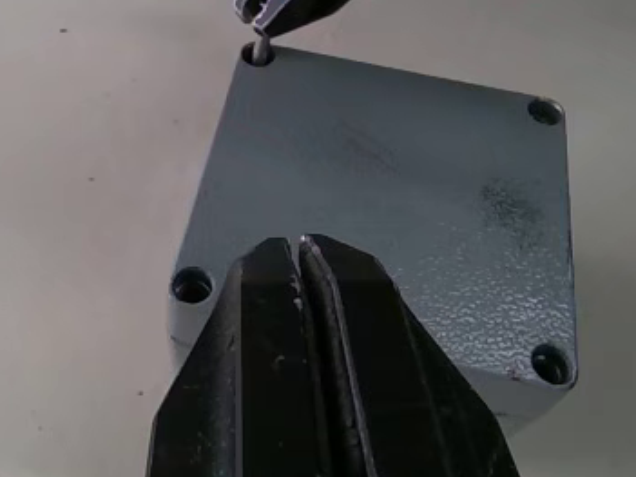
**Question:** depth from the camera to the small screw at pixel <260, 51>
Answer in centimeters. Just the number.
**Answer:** 14.9

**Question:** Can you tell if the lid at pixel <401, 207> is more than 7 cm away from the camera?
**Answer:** yes

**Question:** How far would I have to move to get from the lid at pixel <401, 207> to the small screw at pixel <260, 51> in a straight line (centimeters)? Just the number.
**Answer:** 4.4

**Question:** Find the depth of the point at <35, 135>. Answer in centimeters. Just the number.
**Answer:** 21.2

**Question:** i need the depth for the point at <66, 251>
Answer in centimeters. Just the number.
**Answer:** 19.3

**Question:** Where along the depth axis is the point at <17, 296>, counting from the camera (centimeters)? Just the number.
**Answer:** 18.4

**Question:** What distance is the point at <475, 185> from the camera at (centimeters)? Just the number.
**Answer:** 14.9

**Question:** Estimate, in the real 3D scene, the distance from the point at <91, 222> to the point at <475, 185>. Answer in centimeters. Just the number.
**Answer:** 10.9

